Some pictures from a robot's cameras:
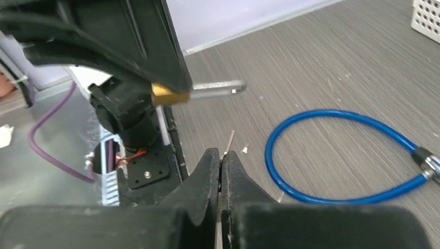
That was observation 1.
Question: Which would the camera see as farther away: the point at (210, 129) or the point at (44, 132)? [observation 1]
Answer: Probably the point at (44, 132).

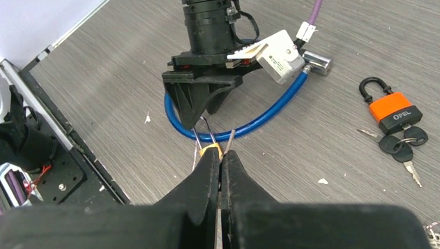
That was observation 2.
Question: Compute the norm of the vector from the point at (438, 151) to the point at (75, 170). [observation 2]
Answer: approx 496 mm

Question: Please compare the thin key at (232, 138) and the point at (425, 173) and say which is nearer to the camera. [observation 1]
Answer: The point at (425, 173) sits closer.

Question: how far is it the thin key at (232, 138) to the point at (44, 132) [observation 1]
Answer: Around 403 mm, point to point.

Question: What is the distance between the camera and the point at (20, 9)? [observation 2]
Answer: 641 mm or so.

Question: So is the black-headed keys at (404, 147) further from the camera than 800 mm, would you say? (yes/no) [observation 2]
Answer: no

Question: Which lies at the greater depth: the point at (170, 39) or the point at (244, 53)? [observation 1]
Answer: The point at (244, 53) sits farther back.

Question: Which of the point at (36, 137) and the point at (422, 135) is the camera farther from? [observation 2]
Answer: I'd go with the point at (36, 137).

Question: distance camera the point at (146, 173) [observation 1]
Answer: 490 mm or so.

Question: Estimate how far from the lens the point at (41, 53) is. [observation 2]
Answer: Close to 675 mm.

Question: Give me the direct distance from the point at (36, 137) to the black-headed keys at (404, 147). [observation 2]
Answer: About 509 mm.

